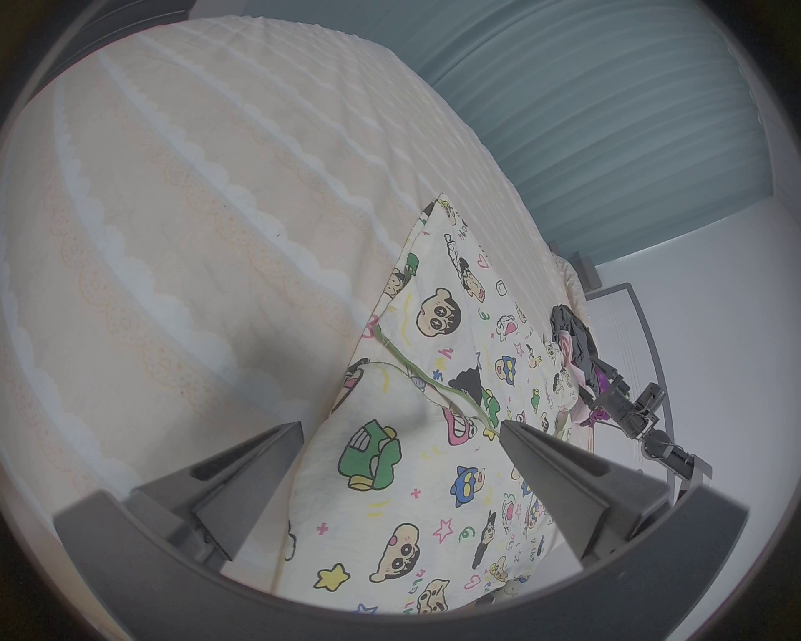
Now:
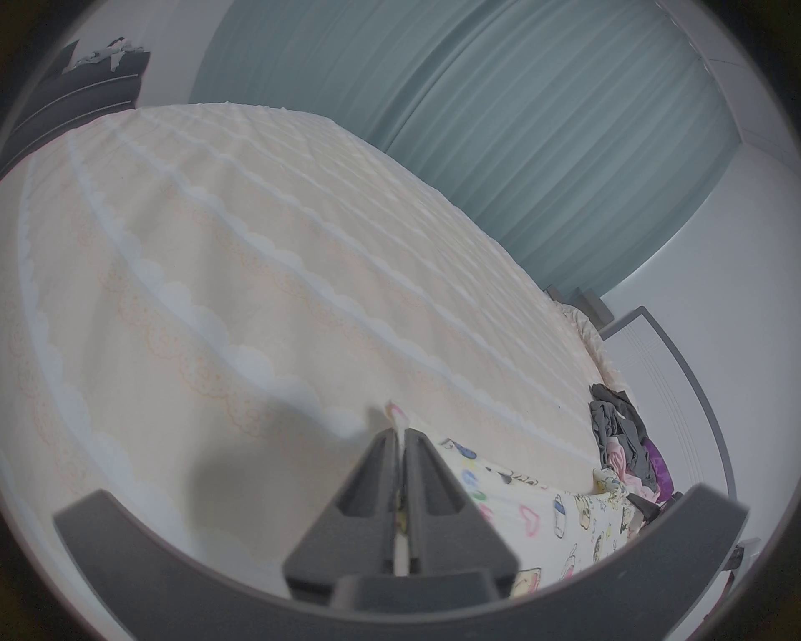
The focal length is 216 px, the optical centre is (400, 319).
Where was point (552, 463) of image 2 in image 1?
[511, 280]
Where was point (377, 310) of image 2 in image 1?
[433, 161]
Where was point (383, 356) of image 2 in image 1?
[436, 174]
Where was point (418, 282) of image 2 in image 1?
[451, 164]
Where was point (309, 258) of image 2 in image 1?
[407, 132]
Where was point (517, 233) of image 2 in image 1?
[532, 185]
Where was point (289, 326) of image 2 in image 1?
[406, 147]
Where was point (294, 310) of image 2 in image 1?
[407, 144]
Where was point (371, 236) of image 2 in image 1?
[429, 136]
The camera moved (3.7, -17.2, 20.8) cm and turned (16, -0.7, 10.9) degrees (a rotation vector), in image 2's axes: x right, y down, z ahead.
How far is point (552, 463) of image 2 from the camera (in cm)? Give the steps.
Match in image 1: (511, 280)
Lens distortion: too large to triangulate
Depth ≈ 18.7 cm
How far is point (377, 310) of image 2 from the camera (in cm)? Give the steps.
Match in image 1: (433, 161)
Lens distortion: too large to triangulate
Depth ≈ 17.0 cm
